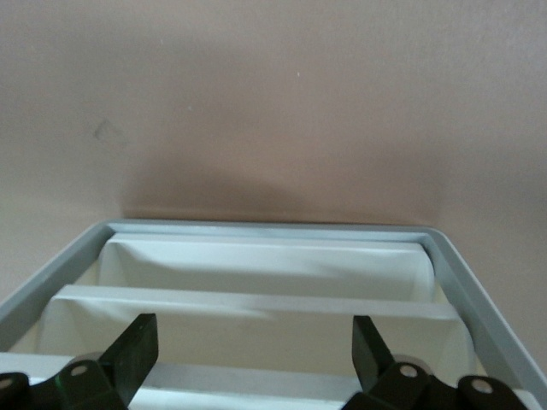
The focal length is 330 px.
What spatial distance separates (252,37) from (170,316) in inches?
7.26

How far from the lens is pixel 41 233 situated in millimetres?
309

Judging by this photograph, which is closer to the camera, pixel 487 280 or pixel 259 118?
pixel 259 118

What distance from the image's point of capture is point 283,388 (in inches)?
5.36

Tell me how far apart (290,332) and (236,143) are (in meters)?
0.137

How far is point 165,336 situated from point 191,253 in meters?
0.073

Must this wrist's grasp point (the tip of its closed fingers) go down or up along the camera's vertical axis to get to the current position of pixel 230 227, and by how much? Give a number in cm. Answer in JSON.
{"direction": "up", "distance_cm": 4.7}

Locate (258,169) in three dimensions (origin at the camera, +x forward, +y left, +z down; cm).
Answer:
(25.4, 1.3, -3.0)

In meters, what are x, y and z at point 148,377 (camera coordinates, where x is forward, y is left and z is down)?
(0.142, 0.055, 0.073)

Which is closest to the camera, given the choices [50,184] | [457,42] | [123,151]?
[457,42]

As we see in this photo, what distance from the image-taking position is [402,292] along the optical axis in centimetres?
26.0

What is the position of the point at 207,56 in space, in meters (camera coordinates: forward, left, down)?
(0.220, 0.046, -0.102)

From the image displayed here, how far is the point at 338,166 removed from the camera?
0.245 metres

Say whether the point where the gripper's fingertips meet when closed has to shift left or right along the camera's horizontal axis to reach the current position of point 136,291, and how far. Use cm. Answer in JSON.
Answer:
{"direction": "left", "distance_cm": 7.8}

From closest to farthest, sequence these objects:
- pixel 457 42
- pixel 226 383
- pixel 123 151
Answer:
1. pixel 226 383
2. pixel 457 42
3. pixel 123 151

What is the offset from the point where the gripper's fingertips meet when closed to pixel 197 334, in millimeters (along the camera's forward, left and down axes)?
(45, 40, 18)

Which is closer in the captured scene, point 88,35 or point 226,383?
point 226,383

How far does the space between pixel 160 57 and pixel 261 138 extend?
0.087m

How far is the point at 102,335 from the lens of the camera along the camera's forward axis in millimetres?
220

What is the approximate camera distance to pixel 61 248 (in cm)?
31.5

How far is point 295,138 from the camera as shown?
23.9cm

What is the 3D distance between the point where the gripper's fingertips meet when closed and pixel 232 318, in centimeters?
3.9

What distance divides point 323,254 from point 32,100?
0.251 metres

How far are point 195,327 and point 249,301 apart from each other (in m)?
0.040

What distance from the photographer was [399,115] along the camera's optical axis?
0.732 ft

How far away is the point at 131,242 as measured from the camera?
0.266 meters
